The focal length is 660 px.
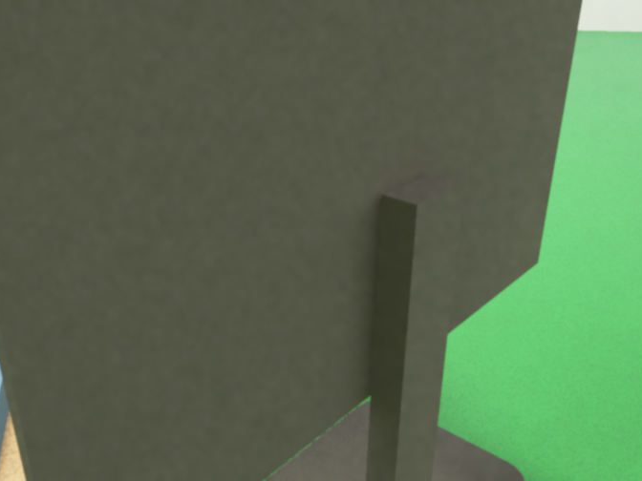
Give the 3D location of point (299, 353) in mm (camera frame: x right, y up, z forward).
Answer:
(-12, -65, 374)

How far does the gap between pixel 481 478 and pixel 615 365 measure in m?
0.26

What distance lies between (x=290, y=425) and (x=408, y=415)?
0.10m

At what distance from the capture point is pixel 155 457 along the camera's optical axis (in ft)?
1.01

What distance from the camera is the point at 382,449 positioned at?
46.1 centimetres

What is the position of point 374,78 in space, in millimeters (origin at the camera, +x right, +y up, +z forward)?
(29, 88, 355)

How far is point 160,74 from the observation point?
0.25 meters

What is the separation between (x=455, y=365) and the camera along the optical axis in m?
0.71

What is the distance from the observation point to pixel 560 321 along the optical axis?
2.614 feet

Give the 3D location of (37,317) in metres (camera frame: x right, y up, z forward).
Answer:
(-0.103, -0.028, 0.240)

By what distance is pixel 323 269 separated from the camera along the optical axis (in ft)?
1.21

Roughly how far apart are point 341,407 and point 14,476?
12.21 inches

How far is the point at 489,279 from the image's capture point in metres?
0.56

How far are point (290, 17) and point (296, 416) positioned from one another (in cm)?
22.6

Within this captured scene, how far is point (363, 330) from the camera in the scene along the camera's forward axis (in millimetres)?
422

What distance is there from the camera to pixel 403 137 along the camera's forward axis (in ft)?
1.29

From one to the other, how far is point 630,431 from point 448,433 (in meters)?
0.18
